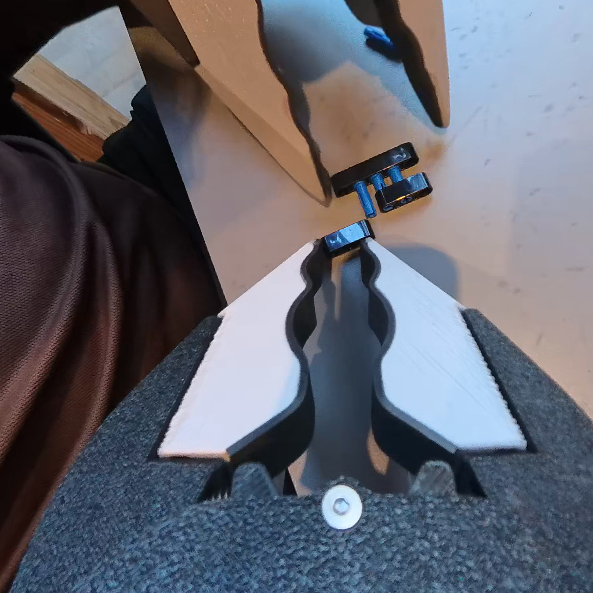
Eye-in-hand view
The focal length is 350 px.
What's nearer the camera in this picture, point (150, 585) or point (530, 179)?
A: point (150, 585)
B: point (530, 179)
A
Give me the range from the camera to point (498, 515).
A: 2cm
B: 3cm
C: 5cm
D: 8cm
C
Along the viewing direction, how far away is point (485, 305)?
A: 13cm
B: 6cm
A
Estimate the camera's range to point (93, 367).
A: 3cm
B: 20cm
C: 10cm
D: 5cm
B
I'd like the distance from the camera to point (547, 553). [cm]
4cm
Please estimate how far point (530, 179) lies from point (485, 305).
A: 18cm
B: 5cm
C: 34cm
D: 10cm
B
